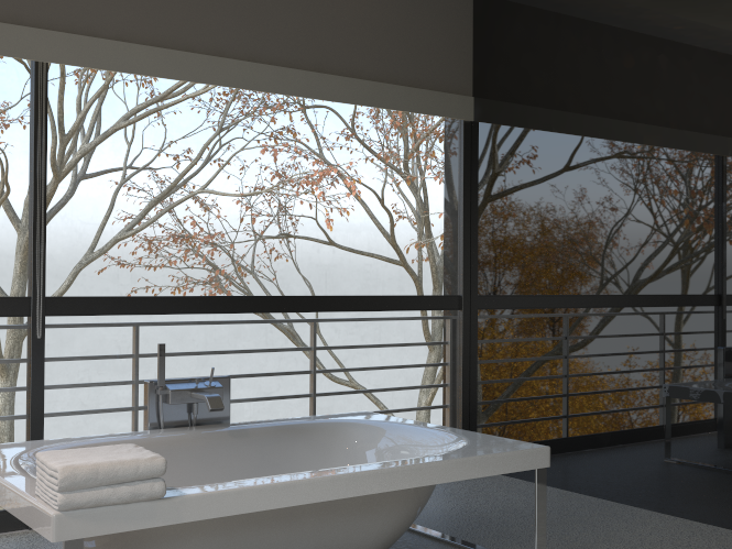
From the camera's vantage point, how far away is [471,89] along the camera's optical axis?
6.12 meters

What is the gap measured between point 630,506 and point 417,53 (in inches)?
114

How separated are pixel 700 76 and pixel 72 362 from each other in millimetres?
4028

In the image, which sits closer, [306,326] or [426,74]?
[426,74]

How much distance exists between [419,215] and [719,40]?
17.9 meters

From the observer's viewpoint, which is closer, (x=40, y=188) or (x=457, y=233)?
(x=40, y=188)

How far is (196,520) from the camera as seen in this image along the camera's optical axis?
3.29 meters

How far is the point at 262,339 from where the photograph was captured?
6920 millimetres

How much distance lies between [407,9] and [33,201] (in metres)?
2.50

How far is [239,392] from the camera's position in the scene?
22.2ft

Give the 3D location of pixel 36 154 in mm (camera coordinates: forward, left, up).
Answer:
(4652, 1533, 561)

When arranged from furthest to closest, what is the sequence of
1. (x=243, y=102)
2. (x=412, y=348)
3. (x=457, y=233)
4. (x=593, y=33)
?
(x=243, y=102), (x=457, y=233), (x=412, y=348), (x=593, y=33)

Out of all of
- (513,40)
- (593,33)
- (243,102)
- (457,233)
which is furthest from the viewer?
(243,102)

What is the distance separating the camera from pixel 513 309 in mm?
5792

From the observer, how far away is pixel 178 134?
6.82 metres

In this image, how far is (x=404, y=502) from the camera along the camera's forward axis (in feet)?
12.4

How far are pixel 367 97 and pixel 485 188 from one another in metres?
0.95

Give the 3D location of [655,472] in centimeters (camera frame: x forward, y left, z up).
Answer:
(490, -147, -101)

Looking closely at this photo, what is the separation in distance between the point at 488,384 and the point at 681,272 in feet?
5.28

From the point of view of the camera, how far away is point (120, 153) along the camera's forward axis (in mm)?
6527

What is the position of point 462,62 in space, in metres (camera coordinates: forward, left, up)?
(6.08, -0.61, 1.33)

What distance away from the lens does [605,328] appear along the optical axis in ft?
17.0

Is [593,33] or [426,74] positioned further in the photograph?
[426,74]
